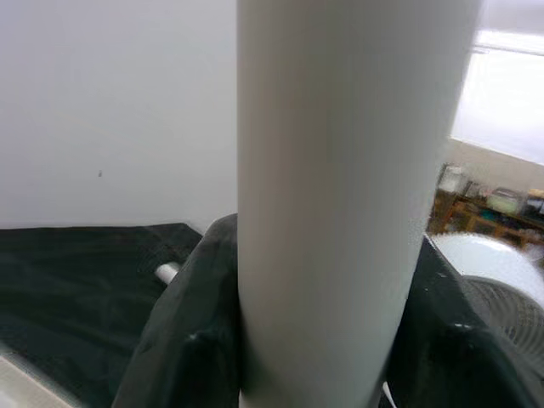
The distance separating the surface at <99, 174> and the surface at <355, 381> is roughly 0.679 m.
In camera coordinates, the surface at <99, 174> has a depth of 0.643 m.
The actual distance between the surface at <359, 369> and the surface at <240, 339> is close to 0.022 m.
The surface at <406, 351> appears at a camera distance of 0.061 m.
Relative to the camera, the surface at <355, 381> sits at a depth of 0.061 m.
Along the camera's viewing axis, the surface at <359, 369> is 0.060 m out.
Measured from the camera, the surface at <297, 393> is 0.061 m away.
